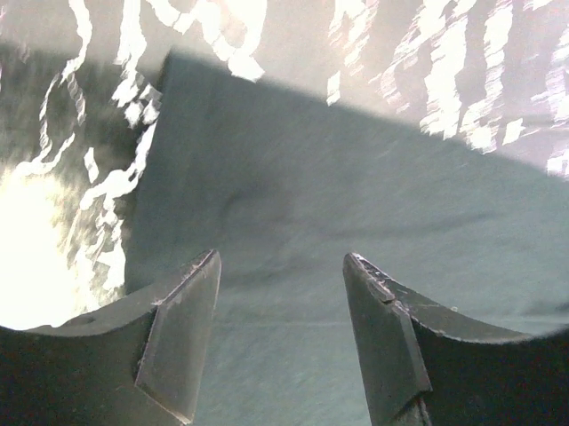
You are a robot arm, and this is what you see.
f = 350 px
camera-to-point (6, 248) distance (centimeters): 14.1
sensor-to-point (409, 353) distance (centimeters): 6.8
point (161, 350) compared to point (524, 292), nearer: point (161, 350)
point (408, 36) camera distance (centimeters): 20.2
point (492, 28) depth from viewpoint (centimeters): 22.9
